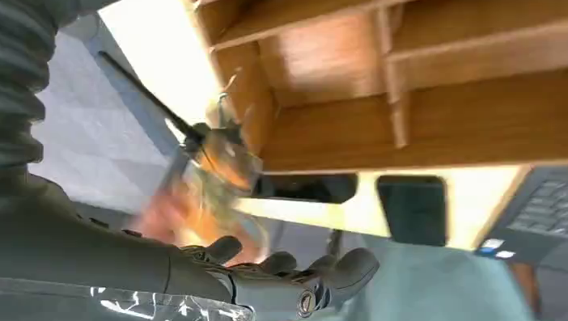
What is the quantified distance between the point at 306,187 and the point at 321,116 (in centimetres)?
20.0

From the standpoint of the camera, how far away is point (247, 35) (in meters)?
0.209

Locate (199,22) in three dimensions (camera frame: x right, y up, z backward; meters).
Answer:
(-0.051, 0.083, -0.212)

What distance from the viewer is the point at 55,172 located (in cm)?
328.1

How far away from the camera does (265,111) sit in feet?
0.895

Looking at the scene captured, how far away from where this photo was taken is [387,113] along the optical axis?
0.753ft

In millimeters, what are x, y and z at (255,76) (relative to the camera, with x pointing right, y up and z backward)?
(-21, 62, -261)

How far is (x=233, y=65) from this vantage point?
0.238m

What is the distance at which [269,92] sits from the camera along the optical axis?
0.278 meters

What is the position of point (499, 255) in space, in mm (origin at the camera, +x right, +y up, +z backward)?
(319, -142, -515)

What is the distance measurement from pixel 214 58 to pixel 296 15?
60 millimetres

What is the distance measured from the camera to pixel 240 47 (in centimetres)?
24.3

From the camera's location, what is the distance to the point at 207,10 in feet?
0.706

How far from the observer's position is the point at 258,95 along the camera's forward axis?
0.265 metres
